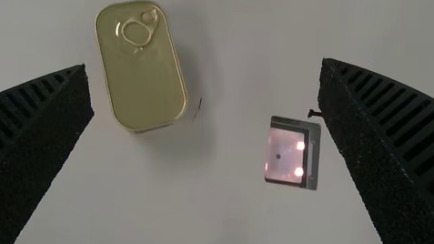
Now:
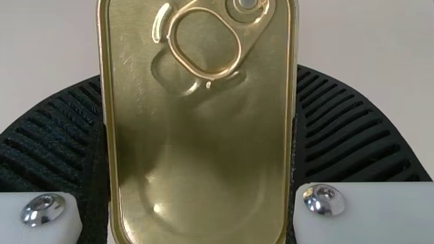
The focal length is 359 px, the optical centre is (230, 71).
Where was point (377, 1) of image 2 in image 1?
[431, 4]
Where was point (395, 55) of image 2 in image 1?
[433, 54]
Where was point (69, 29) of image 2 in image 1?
out of view
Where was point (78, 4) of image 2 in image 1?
out of view
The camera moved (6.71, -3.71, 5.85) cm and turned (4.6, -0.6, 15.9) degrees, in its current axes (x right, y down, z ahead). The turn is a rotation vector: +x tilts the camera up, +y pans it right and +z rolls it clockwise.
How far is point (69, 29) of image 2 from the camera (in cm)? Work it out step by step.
In image 1: out of view, so can't triangulate
Depth ≈ 32.3 cm
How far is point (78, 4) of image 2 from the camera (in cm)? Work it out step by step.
In image 1: out of view, so can't triangulate
Depth ≈ 33.5 cm
